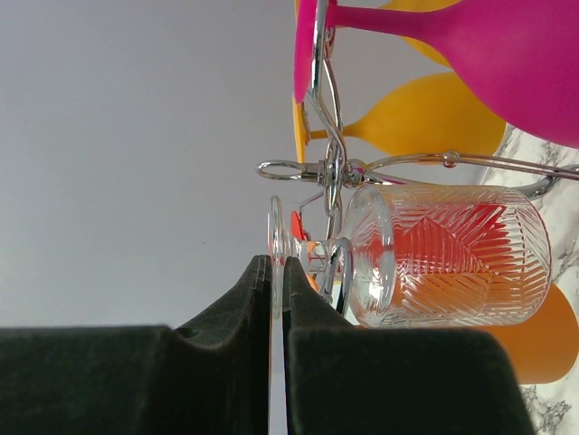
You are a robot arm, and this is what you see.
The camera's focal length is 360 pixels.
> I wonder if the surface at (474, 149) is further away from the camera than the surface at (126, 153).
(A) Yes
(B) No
B
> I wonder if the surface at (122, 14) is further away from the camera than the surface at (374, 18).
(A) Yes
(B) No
A
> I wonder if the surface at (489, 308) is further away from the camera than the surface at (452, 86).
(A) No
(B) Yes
A
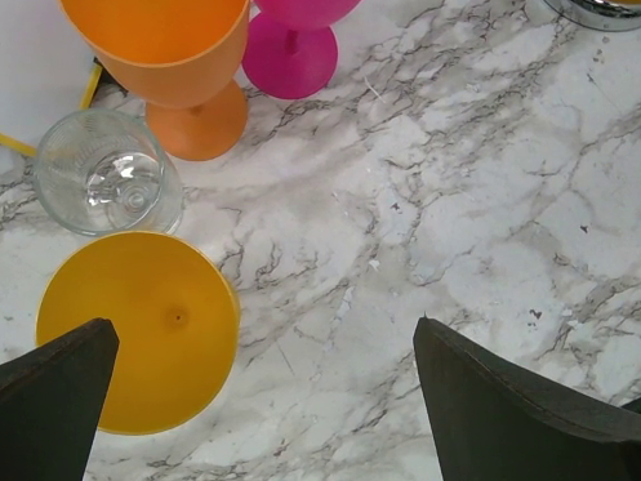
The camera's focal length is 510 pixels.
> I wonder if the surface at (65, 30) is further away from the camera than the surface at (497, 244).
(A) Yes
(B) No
B
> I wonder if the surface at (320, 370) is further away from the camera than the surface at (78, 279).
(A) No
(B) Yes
B
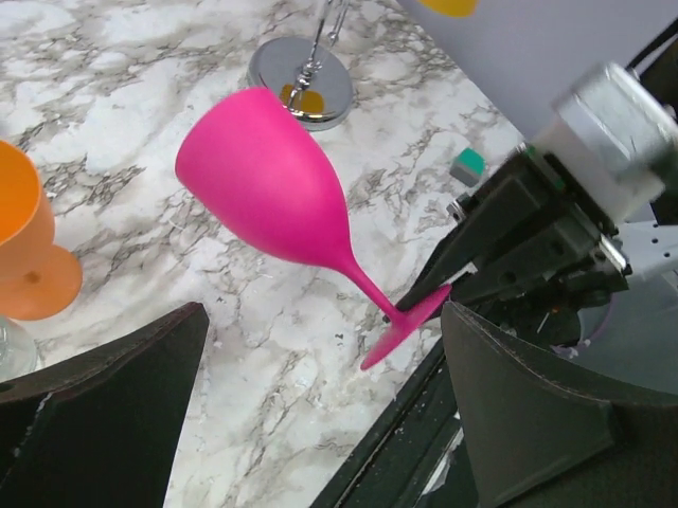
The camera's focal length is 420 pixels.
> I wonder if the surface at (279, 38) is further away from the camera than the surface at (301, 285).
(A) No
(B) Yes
B
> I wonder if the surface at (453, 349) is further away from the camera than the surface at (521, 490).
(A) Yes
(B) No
A
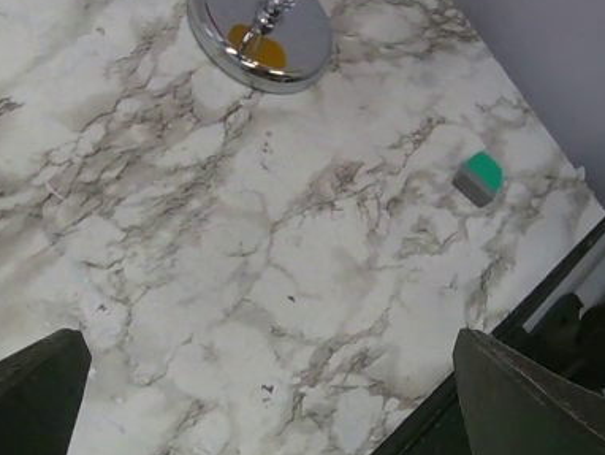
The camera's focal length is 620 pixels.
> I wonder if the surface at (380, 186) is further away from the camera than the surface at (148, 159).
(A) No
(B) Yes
B
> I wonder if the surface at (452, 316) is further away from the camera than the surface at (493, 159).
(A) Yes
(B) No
B
